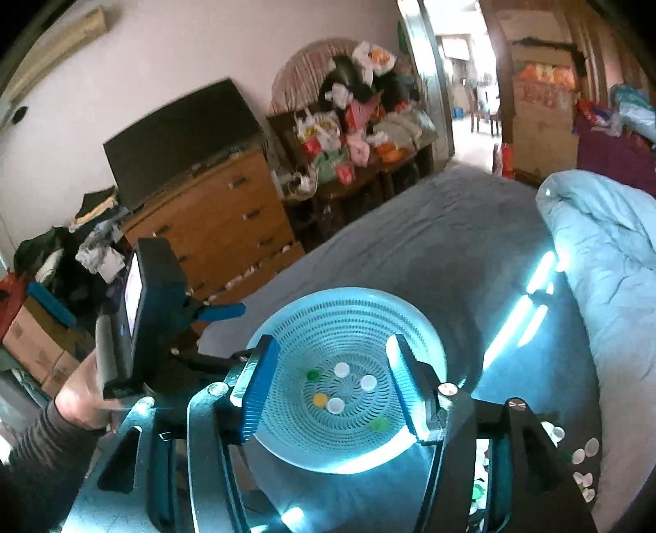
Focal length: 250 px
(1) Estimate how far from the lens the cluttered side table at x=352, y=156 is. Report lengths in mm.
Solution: Close to 1501 mm.
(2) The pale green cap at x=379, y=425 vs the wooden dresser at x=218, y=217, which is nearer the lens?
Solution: Going with the pale green cap.
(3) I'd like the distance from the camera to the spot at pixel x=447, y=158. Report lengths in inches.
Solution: Depth: 93.4 in.
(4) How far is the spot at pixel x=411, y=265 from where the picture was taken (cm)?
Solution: Somewhere near 65.7 cm.
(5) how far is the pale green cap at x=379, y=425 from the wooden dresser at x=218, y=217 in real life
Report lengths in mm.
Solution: My estimate is 1104 mm.
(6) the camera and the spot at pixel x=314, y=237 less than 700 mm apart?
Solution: No
